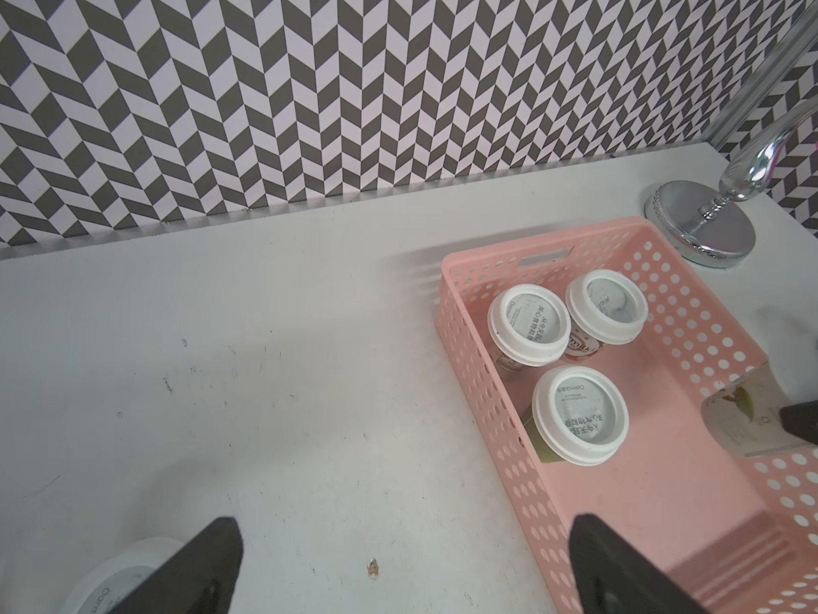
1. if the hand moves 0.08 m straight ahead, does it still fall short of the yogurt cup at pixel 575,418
yes
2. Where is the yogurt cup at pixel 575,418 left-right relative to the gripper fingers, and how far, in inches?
Approximately 5.9 in to the right.
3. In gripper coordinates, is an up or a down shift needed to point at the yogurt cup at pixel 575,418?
Go down.
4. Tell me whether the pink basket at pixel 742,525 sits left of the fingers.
no
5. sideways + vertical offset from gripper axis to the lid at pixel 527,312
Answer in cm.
You'd move 12.9 cm to the right and 4.3 cm down.
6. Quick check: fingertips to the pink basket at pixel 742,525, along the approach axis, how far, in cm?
Looks like 13.9 cm.
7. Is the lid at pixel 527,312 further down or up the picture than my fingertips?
In the picture, the lid at pixel 527,312 appears further up.
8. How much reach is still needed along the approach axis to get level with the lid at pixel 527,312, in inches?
8.7 in from the fingertips.
